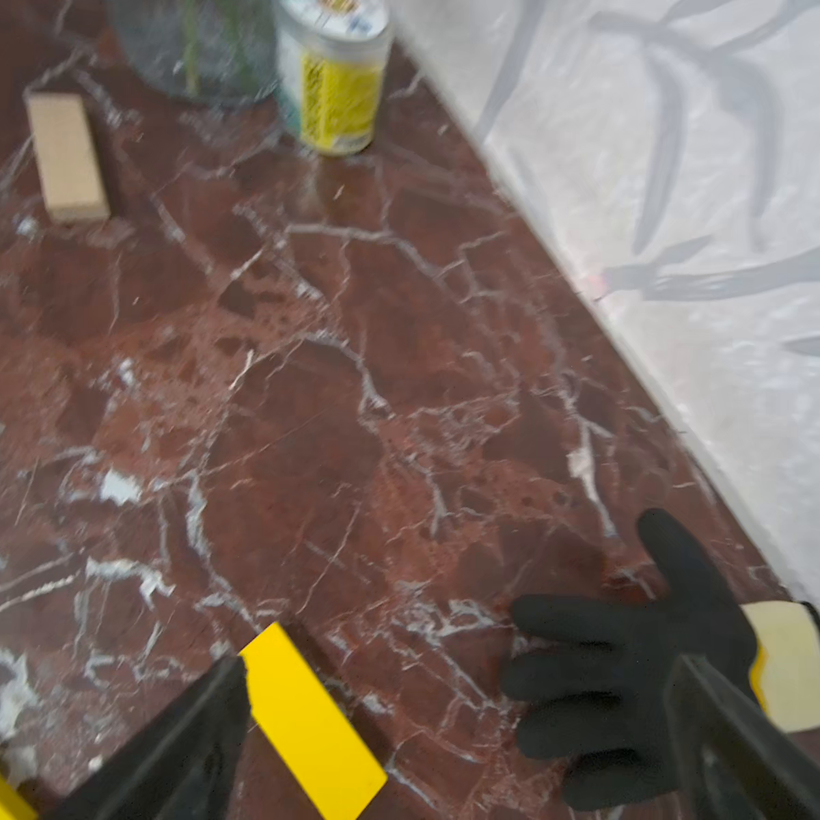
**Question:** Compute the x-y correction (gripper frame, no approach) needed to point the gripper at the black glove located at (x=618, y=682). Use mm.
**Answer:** right 94 mm and down 167 mm

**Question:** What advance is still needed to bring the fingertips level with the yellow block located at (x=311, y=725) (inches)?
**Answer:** 3.0 in

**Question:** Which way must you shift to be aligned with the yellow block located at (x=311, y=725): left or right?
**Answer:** left

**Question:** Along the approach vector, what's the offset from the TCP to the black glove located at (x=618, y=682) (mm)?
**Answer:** 115 mm

